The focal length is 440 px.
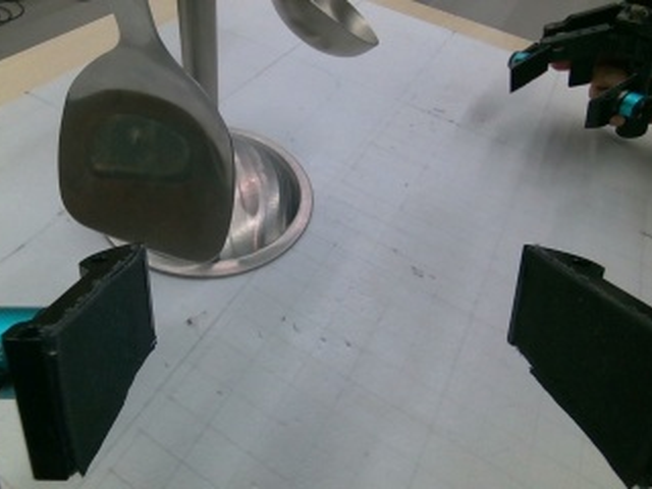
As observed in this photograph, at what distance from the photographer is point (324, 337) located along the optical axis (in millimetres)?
251

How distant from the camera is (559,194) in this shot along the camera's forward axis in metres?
0.374

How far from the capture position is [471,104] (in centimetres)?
44.3

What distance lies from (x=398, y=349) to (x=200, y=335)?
0.111 m

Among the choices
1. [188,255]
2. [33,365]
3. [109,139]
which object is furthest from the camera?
[188,255]

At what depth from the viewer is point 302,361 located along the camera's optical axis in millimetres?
239

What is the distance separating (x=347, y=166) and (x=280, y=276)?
0.399ft

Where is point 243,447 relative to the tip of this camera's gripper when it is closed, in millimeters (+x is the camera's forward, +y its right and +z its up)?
(91, -39, -88)

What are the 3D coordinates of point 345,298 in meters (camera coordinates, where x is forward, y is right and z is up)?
(0.270, 0.011, -0.033)

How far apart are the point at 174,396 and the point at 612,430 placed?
7.45 inches

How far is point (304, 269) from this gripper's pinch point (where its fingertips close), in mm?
165

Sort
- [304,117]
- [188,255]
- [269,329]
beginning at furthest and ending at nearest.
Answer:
[304,117] > [269,329] > [188,255]

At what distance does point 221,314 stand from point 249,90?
0.234 m

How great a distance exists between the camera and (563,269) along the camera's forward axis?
0.089m

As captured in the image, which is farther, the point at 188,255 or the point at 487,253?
the point at 487,253

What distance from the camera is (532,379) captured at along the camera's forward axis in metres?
0.258

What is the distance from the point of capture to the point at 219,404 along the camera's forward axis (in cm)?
21.5

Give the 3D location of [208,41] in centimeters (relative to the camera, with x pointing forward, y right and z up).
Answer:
(22.2, -6.0, 10.4)

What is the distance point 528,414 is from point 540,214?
0.546 feet

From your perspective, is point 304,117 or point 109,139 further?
point 304,117

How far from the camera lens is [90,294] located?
72mm

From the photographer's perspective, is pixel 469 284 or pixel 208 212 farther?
pixel 469 284

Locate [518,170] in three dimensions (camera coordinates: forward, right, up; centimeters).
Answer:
(38.5, 16.0, 6.2)

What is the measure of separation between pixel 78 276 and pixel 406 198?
0.230m

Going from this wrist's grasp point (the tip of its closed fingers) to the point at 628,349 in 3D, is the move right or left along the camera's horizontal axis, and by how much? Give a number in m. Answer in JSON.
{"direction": "right", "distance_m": 0.048}

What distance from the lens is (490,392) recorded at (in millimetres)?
248

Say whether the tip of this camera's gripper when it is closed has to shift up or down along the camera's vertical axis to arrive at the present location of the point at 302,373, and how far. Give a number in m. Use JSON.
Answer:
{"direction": "down", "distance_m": 0.061}
